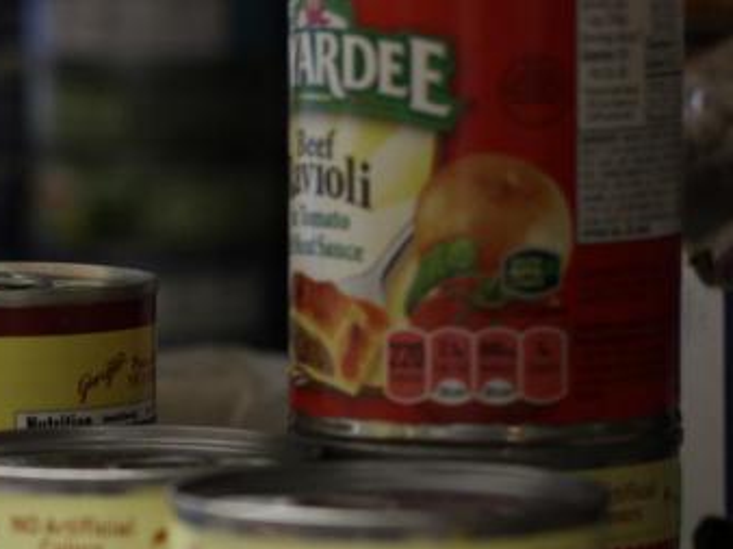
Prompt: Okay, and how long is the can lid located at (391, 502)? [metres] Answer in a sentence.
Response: The length of the can lid located at (391, 502) is about 0.074 metres.

